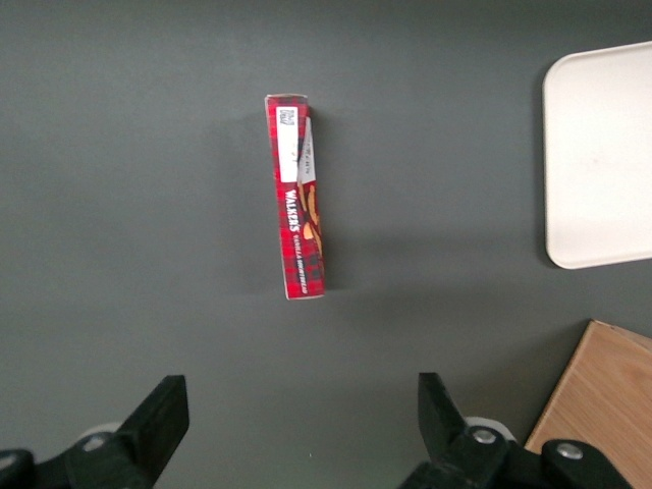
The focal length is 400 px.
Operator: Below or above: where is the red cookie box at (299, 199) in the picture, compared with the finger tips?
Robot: above
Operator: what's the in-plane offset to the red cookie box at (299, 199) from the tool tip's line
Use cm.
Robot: left: 1.7 centimeters; up: 6.3 centimeters
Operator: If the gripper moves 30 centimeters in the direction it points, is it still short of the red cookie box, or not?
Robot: no
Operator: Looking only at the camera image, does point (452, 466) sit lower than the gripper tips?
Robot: yes
